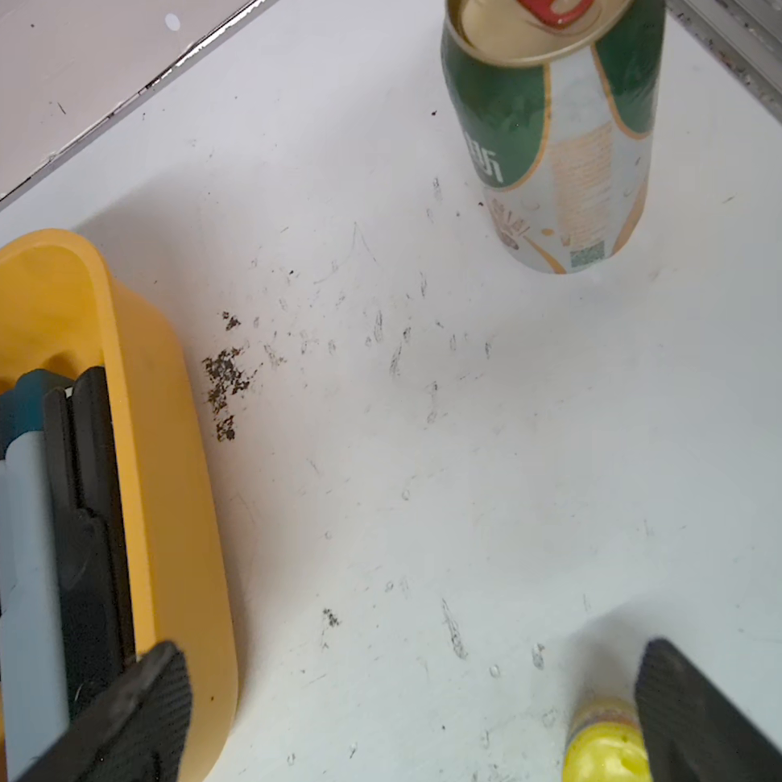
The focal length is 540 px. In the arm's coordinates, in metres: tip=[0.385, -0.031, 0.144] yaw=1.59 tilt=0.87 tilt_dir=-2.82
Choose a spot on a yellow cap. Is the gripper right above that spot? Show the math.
Yellow cap: pixel (606, 776)
Where the gripper would land: (528, 620)
Error right in the image ≈ 0.025 m
Error up in the image ≈ -0.037 m
Image right, in the arm's axes = (cos(yaw), sin(yaw)) = (cos(1.59), sin(1.59)) = (-0.019, 1.000)
Image up, in the arm's axes = (-sin(yaw), cos(yaw)) = (-1.000, -0.019)
Move = error right · image right + error up · image up = 0.025 · (-0.019, 1.000) + (-0.037) · (-1.000, -0.019) = (0.037, 0.026) m
Goal = tip + move = (0.385, -0.031) + (0.037, 0.026) = (0.422, -0.005) m
Distance to move = √(0.037² + 0.026²) = 0.045 m
Lined up (within 0.02 m)? 0.045 ≥ 0.02, so no
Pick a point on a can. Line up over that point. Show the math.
Can: pixel (553, 28)
Where the gripper would land: (528, 620)
Error right in the image ≈ 0.034 m
Error up in the image ≈ 0.142 m
Image right, in the arm's axes = (cos(yaw), sin(yaw)) = (cos(1.59), sin(1.59)) = (-0.019, 1.000)
Image up, in the arm's axes = (-sin(yaw), cos(yaw)) = (-1.000, -0.019)
Move = error right · image right + error up · image up = 0.034 · (-0.019, 1.000) + 0.142 · (-1.000, -0.019) = (-0.143, 0.031) m
Goal = tip + move = (0.385, -0.031) + (-0.143, 0.031) = (0.242, 0.000) m
Distance to move = √((-0.143)² + 0.031²) = 0.146 m
Lined up already (within 0.02 m)? 0.146 ≥ 0.02, so no
